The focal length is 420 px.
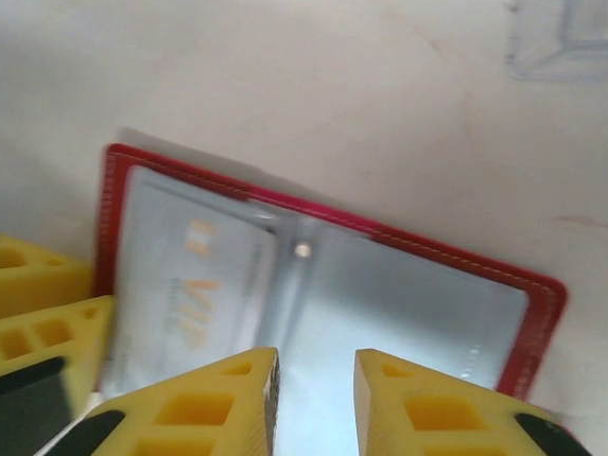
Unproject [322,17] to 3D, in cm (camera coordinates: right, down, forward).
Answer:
(0.6, -6.7, 13.0)

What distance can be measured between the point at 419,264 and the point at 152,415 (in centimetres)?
9.1

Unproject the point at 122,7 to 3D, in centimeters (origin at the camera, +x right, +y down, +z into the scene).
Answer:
(-6.6, -8.0, 15.0)

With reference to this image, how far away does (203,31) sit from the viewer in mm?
142

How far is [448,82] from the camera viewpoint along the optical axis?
122 millimetres

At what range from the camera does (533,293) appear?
0.122m

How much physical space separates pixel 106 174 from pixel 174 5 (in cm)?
6.7

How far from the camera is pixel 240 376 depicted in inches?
2.98

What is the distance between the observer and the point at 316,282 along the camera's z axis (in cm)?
14.1

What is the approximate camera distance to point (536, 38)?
0.372 ft

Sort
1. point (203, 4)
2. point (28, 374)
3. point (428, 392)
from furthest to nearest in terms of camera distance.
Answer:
1. point (203, 4)
2. point (28, 374)
3. point (428, 392)

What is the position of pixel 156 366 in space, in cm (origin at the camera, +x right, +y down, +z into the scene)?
(-5.5, 5.2, 15.8)

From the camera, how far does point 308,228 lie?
0.141 m

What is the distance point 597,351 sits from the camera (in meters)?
0.120

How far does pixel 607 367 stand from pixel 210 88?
0.499ft

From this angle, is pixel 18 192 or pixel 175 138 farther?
pixel 18 192

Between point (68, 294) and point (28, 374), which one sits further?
point (68, 294)

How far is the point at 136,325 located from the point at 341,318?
0.258 feet

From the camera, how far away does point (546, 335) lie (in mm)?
122

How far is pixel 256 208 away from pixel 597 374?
4.57 inches

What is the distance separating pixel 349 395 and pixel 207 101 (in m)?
0.111

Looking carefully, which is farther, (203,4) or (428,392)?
(203,4)

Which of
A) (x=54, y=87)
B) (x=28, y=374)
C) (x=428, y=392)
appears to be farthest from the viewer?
(x=54, y=87)
